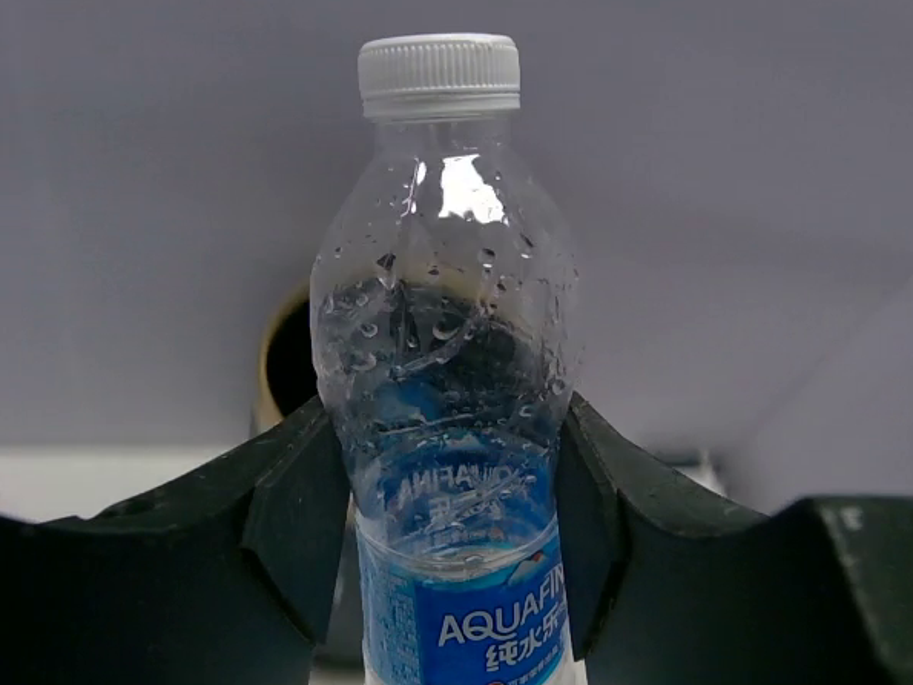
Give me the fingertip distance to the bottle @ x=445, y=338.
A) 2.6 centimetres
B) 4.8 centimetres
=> B)
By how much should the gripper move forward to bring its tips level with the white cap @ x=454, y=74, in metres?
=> 0.015 metres.
